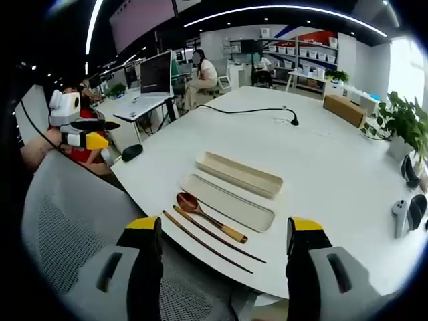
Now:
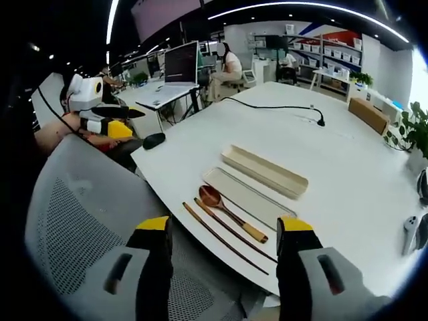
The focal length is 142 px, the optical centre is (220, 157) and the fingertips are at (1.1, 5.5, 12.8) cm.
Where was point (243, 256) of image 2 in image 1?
[224, 257]
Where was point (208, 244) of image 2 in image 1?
[189, 248]
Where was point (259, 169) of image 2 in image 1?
[234, 173]
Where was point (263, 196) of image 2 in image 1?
[239, 199]
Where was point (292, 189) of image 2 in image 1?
[267, 189]
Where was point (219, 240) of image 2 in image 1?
[199, 243]
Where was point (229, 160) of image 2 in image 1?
[203, 166]
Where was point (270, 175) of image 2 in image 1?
[245, 177]
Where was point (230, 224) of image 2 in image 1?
[209, 227]
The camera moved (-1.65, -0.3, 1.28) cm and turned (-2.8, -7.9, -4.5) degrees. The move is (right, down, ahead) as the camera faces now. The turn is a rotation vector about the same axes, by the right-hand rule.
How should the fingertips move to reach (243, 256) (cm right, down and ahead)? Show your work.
Same point in image 1: (224, 257)
Lens distortion: too large to triangulate
Depth by eye ≈ 20.9 cm
Right of the camera ≈ 4.1 cm
Down from the camera ≈ 18.0 cm
Offset = (right, down, depth) − fingertips = (4.1, 18.0, 20.9) − (1.1, 5.5, 12.8) = (3.0, 12.5, 8.1) cm
Between the fingers? no
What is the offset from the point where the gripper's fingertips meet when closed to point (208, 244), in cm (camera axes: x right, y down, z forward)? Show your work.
Same point in image 1: (189, 248)
Lens distortion: too large to triangulate
Depth by eye ≈ 23.5 cm
Right of the camera ≈ -2.3 cm
Down from the camera ≈ 16.7 cm
Offset = (right, down, depth) − fingertips = (-2.3, 16.7, 23.5) − (1.1, 5.5, 12.8) = (-3.4, 11.2, 10.7) cm
Between the fingers? no
